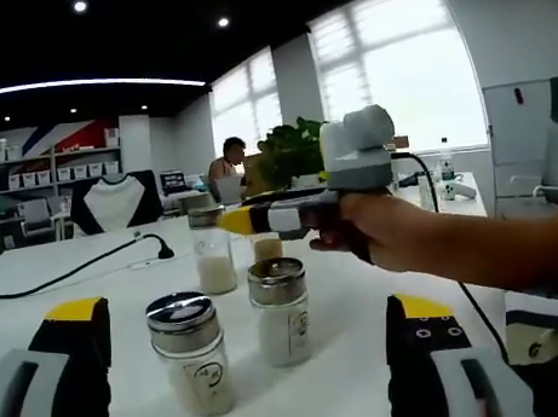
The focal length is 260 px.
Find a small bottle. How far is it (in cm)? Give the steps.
Position in the image: (211, 239)
Edge pixels: (195, 253), (231, 247)
Span in the image = sqrt((231 - 195)^2 + (253 - 247)^2) = 36 px
Actual span: about 5.1 cm
Depth = focal length * actual span / span in the image = 260 * 5.1 / 36 = 36.8 cm
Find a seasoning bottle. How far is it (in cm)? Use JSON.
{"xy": [187, 335], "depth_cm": 12.2}
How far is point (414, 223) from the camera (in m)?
0.179
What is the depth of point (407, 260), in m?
0.184
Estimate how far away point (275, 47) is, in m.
3.068
